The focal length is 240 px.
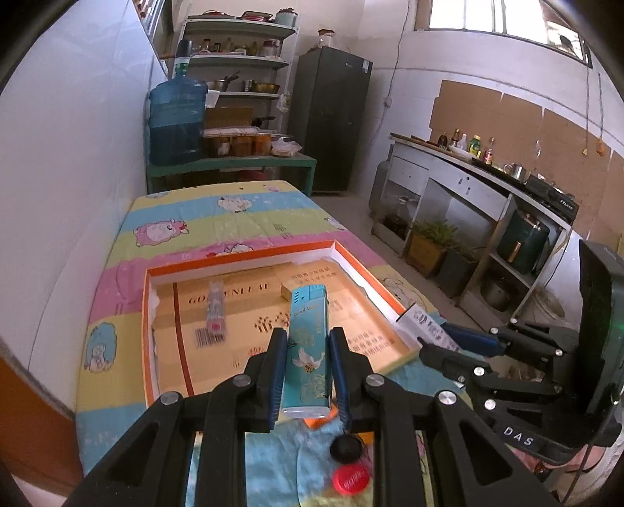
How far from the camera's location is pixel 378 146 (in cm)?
202.0

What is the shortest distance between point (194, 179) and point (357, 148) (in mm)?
1663

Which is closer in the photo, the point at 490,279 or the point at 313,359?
the point at 313,359

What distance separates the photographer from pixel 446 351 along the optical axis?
0.14 meters

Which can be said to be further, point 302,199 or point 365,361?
point 302,199

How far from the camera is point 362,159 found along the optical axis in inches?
87.64

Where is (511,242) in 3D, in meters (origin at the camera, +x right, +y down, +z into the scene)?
(1.046, -0.154, 0.897)

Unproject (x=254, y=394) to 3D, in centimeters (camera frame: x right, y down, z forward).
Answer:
(-1.9, 4.3, 7.4)

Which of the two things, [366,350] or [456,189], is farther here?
[456,189]

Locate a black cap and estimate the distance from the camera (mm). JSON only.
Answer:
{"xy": [345, 449], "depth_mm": 158}

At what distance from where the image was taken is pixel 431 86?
131.8cm

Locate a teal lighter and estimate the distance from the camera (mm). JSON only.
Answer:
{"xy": [306, 347], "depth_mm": 115}

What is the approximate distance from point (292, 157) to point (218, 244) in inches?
34.13

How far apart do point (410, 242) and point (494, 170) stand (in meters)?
0.71

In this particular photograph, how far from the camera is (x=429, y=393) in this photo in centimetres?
22.1

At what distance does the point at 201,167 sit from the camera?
877 mm

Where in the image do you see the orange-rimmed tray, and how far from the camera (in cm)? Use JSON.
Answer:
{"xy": [242, 256], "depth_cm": 33.1}

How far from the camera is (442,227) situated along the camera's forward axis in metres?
1.29

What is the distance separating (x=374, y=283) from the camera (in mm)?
327

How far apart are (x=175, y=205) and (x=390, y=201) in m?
1.41

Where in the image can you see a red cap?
(350, 481)
